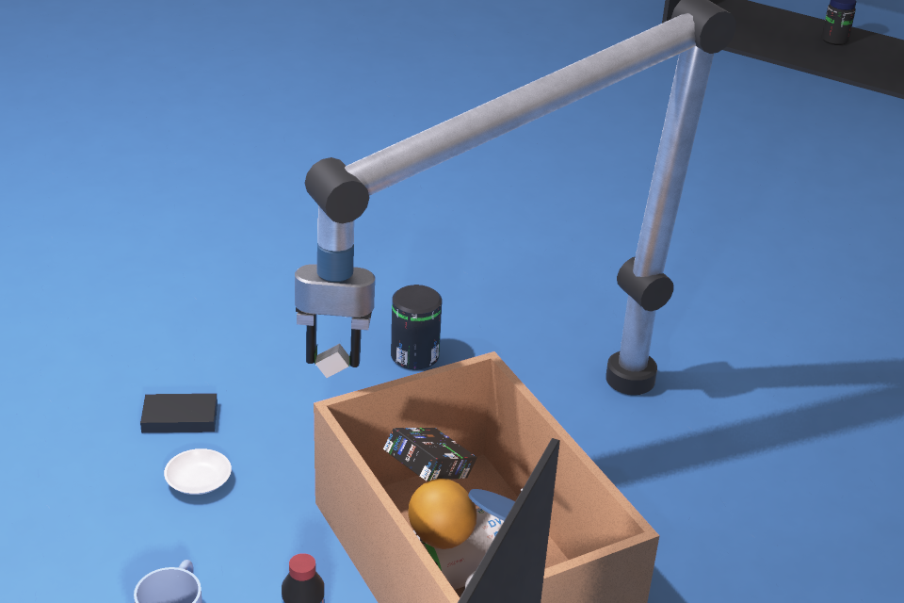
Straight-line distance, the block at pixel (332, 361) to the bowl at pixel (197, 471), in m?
Approximately 0.27 m

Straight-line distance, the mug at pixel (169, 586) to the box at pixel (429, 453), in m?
Approximately 0.34 m

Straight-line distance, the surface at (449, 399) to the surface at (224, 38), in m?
Approximately 1.49 m

